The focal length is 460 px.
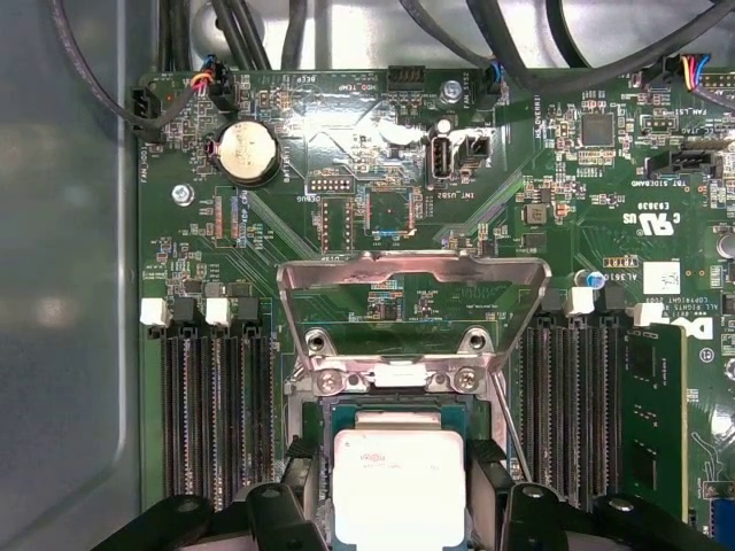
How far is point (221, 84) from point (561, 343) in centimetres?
14.4

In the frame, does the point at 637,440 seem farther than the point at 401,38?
No

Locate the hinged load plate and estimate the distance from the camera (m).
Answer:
(415, 286), 0.161 m

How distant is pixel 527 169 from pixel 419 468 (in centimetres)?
10.8

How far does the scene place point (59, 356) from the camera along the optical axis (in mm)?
123

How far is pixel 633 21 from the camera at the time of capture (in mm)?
175

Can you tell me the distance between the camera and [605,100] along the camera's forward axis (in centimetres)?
16.1

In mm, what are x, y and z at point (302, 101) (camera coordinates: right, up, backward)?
(-23, 64, -161)

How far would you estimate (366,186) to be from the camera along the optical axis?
16.1 cm

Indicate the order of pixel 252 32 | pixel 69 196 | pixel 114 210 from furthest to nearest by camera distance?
pixel 252 32, pixel 114 210, pixel 69 196

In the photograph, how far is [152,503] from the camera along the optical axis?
158 millimetres

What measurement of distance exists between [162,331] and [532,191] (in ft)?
0.45

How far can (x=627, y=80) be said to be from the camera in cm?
16.1

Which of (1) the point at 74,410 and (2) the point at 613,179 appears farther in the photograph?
(2) the point at 613,179

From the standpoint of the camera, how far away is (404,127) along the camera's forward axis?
16.1 centimetres

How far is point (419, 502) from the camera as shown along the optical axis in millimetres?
137

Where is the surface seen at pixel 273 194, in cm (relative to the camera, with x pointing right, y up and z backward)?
(-3.3, 3.1, -16.0)

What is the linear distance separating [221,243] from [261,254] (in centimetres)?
1.5
